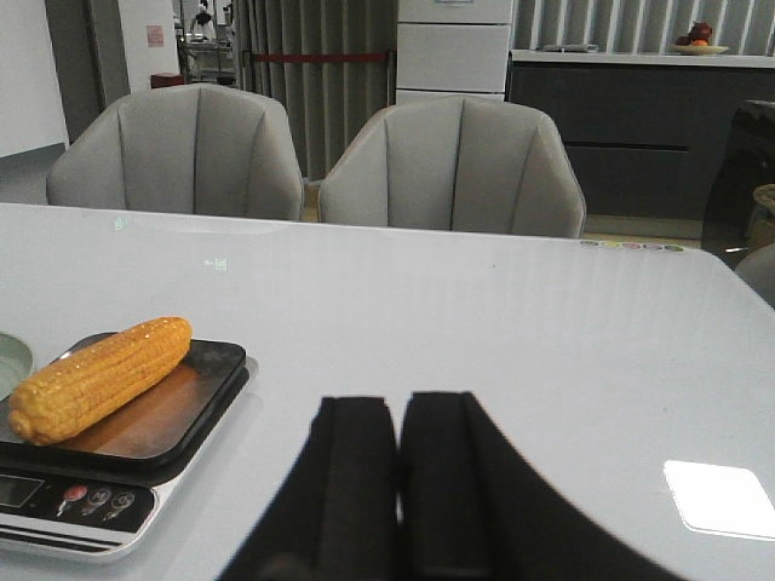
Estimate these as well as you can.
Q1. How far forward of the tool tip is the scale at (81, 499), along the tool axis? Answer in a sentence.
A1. Only counting the approach direction, the scale is forward of the fingertip plane by 17.4 cm.

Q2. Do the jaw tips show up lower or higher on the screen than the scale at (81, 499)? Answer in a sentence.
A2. In the shot, the jaw tips appear higher than the scale at (81, 499).

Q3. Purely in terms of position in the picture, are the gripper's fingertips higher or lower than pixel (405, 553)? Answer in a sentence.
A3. In the picture, the gripper's fingertips appear higher than pixel (405, 553).

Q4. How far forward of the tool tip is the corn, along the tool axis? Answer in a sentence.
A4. Only counting the approach direction, the corn is forward of the fingertip plane by 21.6 cm.

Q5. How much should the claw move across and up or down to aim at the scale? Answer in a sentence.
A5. The horizontal and vertical correction to target the scale is 17.4 cm to the left and 16.5 cm down.

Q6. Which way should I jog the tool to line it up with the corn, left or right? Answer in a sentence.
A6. The side of the gripper that the corn is on is the left.

